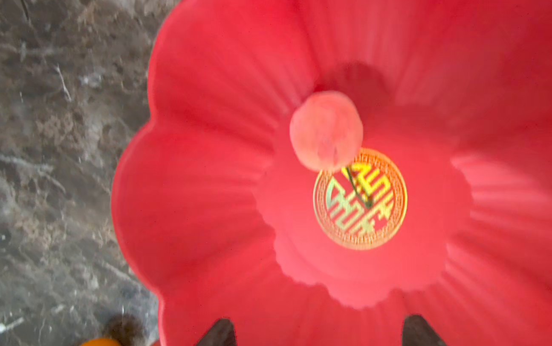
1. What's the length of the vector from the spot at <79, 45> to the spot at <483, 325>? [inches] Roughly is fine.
12 in
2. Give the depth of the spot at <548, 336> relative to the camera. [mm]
121 mm
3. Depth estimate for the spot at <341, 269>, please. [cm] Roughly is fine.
19 cm
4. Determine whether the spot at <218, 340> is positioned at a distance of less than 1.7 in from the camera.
no
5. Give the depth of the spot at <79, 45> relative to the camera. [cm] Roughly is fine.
22 cm
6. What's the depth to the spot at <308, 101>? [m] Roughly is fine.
0.15 m
